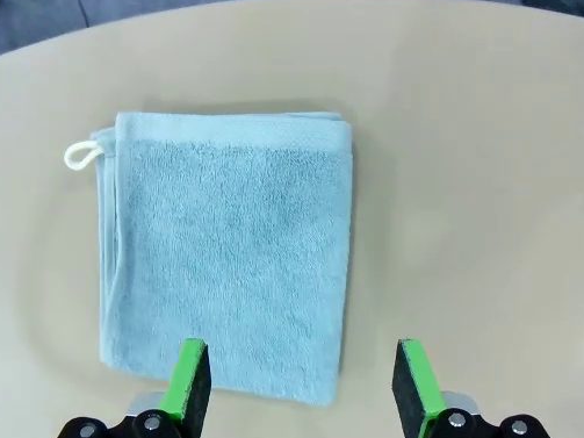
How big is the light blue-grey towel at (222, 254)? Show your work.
Physical size: about 17.6 cm
Edge pixels: (222, 116), (222, 387)
Size in pixels = 387 - 116 = 271 px
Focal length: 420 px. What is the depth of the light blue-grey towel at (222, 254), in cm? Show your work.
Depth = focal length * physical size / size in pixels = 420 * 17.6 / 271 = 27.3 cm
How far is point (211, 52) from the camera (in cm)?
26.3
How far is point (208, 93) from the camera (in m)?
0.27
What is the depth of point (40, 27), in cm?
125.5
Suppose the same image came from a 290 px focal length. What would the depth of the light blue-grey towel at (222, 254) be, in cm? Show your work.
Depth = focal length * physical size / size in pixels = 290 * 17.6 / 271 = 18.8 cm
